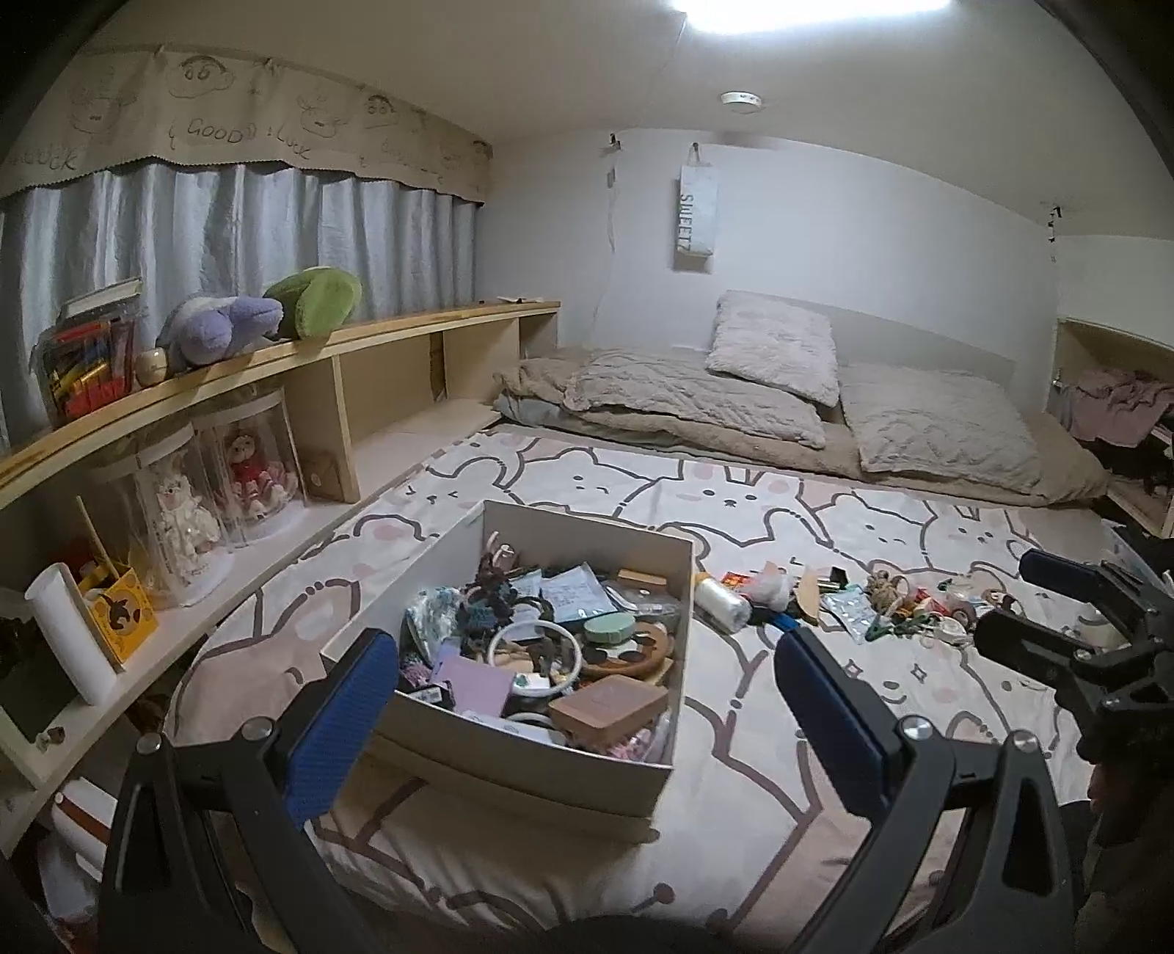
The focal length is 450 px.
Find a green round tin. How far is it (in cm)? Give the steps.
Pixel: (608, 629)
Edge pixels: (586, 636), (635, 622)
Size in pixels = sqrt((635 - 586)^2 + (636 - 622)^2) = 51 px
Actual size: about 4.8 cm
Depth = focal length * actual size / size in pixels = 450 * 4.8 / 51 = 42.4 cm
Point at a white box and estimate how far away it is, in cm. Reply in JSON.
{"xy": [513, 756], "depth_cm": 25.3}
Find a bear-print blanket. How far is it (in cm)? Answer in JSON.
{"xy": [734, 843], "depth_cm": 26.6}
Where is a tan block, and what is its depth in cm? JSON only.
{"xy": [608, 710], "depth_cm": 29.4}
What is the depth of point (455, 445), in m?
0.940
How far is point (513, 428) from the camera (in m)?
1.132
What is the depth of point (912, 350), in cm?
114.6
